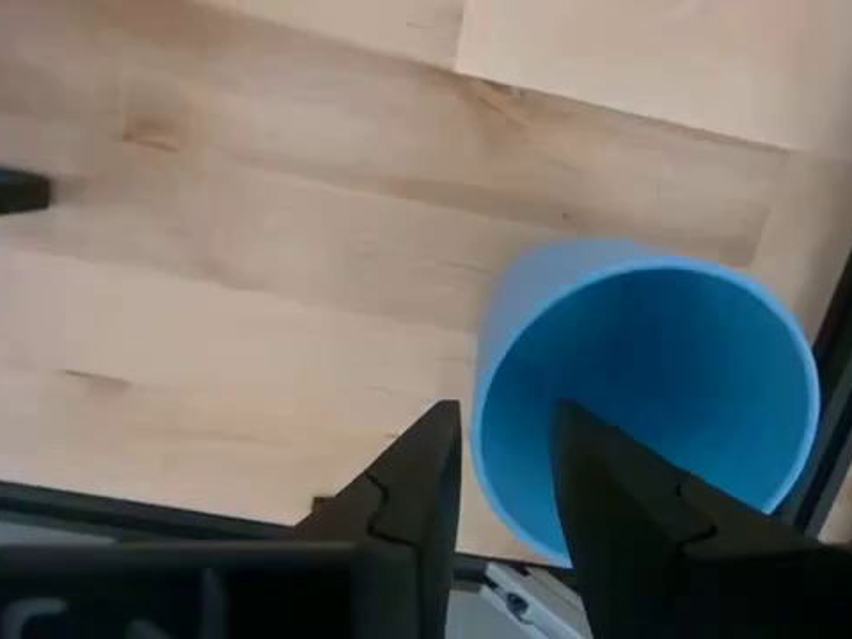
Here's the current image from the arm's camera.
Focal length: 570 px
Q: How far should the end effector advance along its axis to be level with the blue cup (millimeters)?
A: 113
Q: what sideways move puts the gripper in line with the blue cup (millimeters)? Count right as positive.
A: 57
